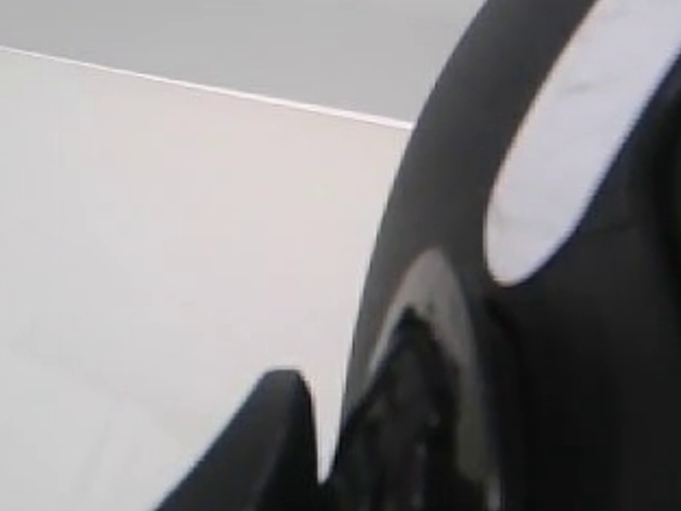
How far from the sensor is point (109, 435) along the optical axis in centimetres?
57.0

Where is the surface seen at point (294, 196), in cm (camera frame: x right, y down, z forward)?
(-2.6, -3.3, 60.6)

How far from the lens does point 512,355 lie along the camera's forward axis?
8.8 cm

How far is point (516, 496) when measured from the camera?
7.9cm

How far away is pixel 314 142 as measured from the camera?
2.031ft

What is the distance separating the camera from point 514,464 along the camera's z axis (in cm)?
8.1

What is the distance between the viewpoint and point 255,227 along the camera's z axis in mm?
602

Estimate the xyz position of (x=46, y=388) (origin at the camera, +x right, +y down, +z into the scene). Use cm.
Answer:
(-15.2, 6.8, 58.7)

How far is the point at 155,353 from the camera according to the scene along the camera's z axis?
58.3 cm

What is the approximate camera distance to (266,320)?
57.6cm

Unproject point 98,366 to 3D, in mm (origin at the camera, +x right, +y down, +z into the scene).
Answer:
(-125, 57, 587)

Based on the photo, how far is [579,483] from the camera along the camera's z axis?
7.6 cm
